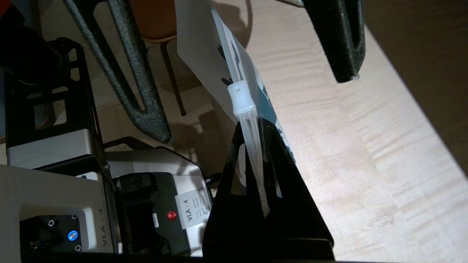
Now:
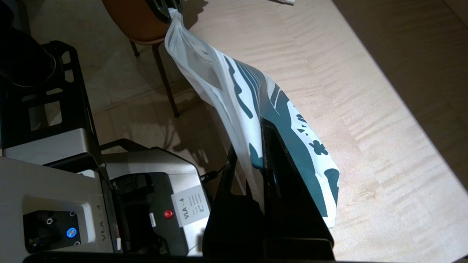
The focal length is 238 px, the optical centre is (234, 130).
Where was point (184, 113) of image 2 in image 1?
[190, 112]
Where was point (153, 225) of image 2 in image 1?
[156, 226]
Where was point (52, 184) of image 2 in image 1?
[52, 190]
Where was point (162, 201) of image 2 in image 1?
[166, 201]
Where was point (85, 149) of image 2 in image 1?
[88, 151]
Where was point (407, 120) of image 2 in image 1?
[430, 138]
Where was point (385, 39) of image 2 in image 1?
[409, 49]
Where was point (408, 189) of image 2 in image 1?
[430, 215]
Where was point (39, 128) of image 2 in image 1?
[44, 125]
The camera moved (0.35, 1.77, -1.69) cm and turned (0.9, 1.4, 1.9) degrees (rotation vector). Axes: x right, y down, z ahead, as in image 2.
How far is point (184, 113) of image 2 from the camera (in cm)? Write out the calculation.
Same point in image 1: (190, 112)
Lens distortion: small
With the camera's turn undone = (190, 112) rotated by (-0.9, -1.4, -1.9) degrees = (183, 117)
Disparity in y = 117 - 113 = 4 px, too small to triangulate
Estimated depth ≈ 109.3 cm
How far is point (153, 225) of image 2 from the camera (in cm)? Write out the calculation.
Same point in image 1: (156, 226)
Lens distortion: small
With the camera's turn undone = (156, 226) rotated by (-0.9, -1.4, -1.9) degrees = (152, 234)
Disparity in y = 234 - 225 = 9 px, too small to triangulate
Estimated depth ≈ 69.3 cm
